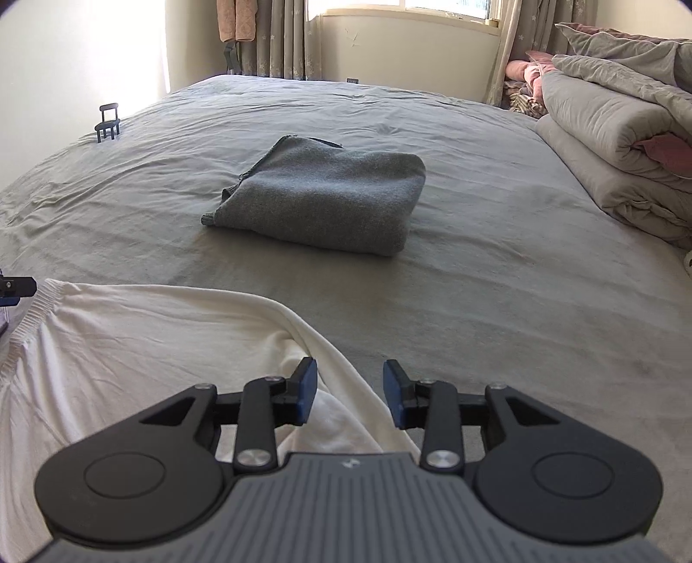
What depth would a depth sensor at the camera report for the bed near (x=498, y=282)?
29.5 centimetres.

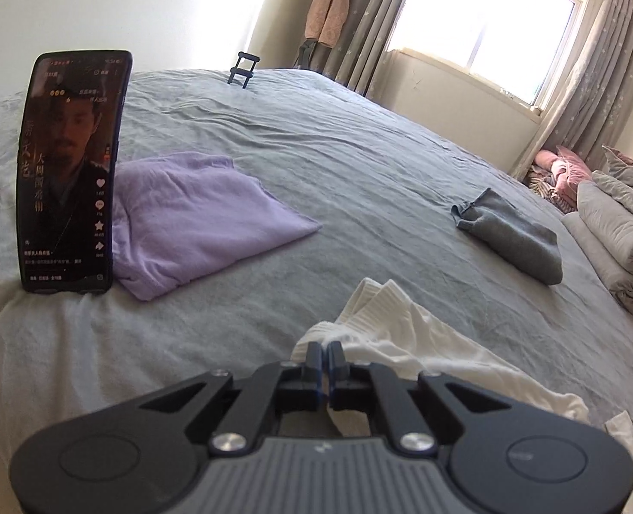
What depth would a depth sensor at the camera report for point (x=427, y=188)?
59.8 centimetres.

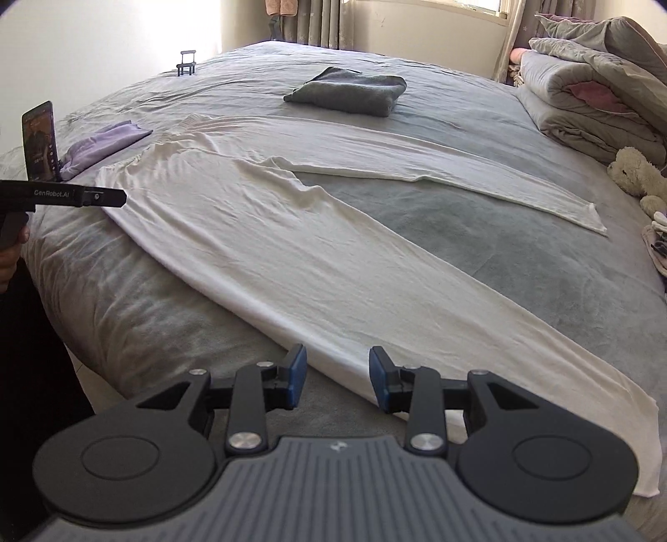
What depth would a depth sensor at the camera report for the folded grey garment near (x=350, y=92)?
51.7 centimetres.

